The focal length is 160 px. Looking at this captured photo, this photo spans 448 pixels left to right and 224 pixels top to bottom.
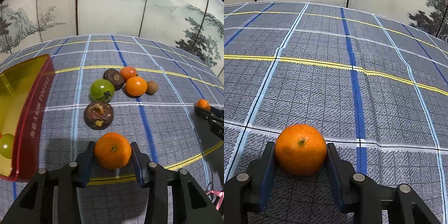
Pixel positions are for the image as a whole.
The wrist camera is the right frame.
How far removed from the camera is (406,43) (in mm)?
323

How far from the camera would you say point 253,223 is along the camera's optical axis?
0.266 ft

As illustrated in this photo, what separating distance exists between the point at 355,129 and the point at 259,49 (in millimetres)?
179

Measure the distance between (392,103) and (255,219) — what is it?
17.9 cm

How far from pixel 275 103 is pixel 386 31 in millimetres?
333

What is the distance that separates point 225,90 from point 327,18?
29.1 cm

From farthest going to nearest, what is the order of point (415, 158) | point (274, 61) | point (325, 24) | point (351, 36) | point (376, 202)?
point (325, 24) → point (351, 36) → point (274, 61) → point (415, 158) → point (376, 202)

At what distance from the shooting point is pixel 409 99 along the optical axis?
7.74 inches

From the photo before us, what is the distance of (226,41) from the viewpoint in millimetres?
211

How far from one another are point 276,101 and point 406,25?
19.91 inches

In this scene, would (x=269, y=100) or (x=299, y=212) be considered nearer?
(x=299, y=212)

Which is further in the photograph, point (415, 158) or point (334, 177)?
point (415, 158)

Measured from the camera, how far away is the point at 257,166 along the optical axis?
0.260ft

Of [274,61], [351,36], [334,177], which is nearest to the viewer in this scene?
[334,177]

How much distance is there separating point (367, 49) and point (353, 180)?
23.0cm

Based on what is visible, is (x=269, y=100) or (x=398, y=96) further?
(x=398, y=96)

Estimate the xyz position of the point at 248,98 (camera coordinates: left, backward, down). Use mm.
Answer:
(91, -147, -14)

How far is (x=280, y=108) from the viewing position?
148mm

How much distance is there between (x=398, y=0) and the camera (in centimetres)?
59.2

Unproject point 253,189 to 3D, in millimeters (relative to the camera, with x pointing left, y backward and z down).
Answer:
(38, -63, 39)

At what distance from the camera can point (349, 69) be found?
0.208m

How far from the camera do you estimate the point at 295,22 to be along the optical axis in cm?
28.8

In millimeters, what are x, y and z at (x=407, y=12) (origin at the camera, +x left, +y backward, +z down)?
(-386, -620, -471)
